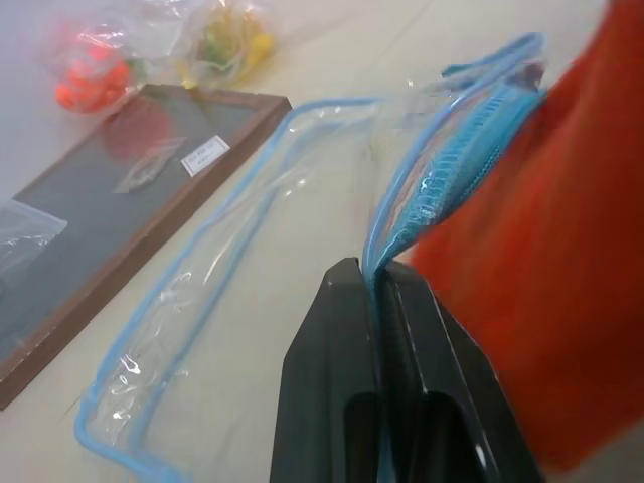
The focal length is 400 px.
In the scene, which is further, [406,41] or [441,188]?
[406,41]

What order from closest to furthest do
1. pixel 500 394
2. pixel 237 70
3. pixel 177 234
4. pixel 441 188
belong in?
1. pixel 500 394
2. pixel 441 188
3. pixel 177 234
4. pixel 237 70

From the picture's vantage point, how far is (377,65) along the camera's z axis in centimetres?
32.8

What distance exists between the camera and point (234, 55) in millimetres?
395

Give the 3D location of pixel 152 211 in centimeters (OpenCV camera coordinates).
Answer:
(-12.5, -2.3, 29.2)

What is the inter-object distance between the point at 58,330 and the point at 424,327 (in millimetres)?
277

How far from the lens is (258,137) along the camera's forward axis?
0.311 m

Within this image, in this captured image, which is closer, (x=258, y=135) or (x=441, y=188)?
(x=441, y=188)

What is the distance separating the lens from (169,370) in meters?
0.211

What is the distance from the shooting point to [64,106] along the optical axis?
1.527 feet

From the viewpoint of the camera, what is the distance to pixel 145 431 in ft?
0.640

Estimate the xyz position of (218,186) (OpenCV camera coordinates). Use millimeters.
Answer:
(-77, -42, 300)

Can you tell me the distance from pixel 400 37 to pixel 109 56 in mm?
316

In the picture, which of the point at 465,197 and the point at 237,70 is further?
the point at 237,70

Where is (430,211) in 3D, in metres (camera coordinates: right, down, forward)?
(0.023, -0.007, 0.085)

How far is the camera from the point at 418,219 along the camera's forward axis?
85 mm

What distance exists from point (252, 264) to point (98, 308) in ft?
0.411

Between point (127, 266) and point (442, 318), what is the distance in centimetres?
25.5

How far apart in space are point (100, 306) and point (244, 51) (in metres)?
0.276

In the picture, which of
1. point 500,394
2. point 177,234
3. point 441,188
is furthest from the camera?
point 177,234

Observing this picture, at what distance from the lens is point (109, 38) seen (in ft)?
1.425

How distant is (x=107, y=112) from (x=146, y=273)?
28.8 cm

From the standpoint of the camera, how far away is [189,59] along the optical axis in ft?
1.322
